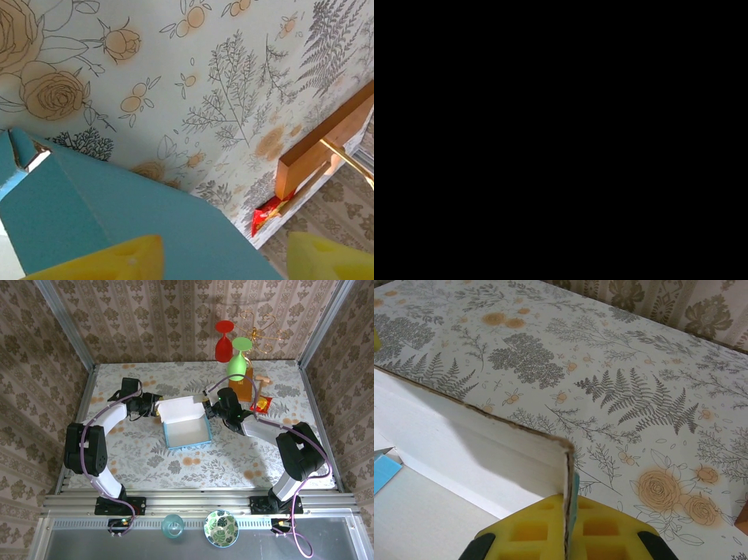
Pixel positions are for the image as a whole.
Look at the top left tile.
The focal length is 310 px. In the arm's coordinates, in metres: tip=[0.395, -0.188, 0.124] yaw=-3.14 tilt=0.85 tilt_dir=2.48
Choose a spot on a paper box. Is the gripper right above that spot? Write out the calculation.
Paper box: pixel (124, 222)
Spot straight below the gripper: (69, 75)
Gap right in the image ≈ -0.019 m (as if seen from straight overhead; perspective puts the point's pixel right of the landing spot)
Gap up in the image ≈ -0.040 m
Image right, in the arm's axes = (cos(yaw), sin(yaw)) = (cos(-3.14), sin(-3.14)) = (-1.000, -0.002)
Image up, in the arm's axes = (-sin(yaw), cos(yaw)) = (0.002, -1.000)
Move = gap right * image right + gap up * image up = -0.019 * (-1.000, -0.002) + (-0.040) * (0.002, -1.000) = (0.019, 0.040) m
Goal = tip + move = (0.395, -0.188) + (0.019, 0.040) = (0.414, -0.148) m
Distance to move = sqrt(0.019^2 + 0.040^2) = 0.044 m
Lined up (within 0.02 m)? 0.044 >= 0.02, so no
